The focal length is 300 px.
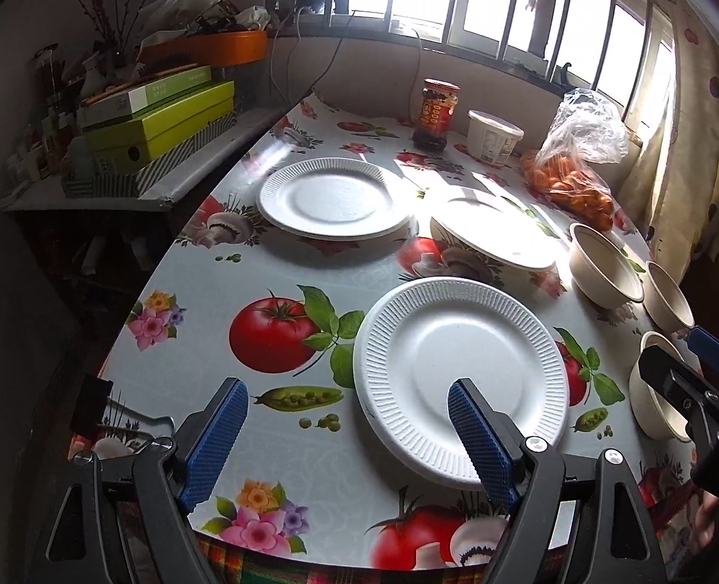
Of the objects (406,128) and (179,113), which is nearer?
(179,113)

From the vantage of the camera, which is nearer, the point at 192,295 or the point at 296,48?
the point at 192,295

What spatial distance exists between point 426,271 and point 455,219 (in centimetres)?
10.2

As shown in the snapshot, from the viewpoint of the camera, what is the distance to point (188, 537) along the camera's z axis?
3.8cm

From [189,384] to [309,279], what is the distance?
13.1cm

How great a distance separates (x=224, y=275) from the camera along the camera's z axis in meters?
0.248

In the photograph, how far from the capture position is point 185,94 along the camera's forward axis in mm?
389

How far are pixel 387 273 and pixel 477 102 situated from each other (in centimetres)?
61.4

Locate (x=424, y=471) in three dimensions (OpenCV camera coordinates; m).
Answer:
(0.039, 0.103, 0.150)

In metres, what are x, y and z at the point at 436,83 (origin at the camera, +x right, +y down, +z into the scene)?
(0.136, -0.360, 0.420)

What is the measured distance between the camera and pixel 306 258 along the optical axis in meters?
0.274

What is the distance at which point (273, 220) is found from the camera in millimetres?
282

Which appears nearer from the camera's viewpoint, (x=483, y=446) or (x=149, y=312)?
(x=483, y=446)

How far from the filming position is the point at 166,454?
6.1 centimetres

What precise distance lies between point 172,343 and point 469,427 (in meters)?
0.209

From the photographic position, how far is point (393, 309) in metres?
0.232

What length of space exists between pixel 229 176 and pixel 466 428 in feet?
1.178

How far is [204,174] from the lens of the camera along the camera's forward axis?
1.327 ft

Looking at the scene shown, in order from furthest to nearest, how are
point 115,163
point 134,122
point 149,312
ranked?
point 115,163, point 134,122, point 149,312

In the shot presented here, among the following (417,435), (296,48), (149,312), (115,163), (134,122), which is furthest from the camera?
(296,48)

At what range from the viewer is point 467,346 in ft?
0.743

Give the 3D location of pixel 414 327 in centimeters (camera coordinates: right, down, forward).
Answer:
(4.3, 2.7, 23.2)

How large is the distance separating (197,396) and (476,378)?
0.200 m
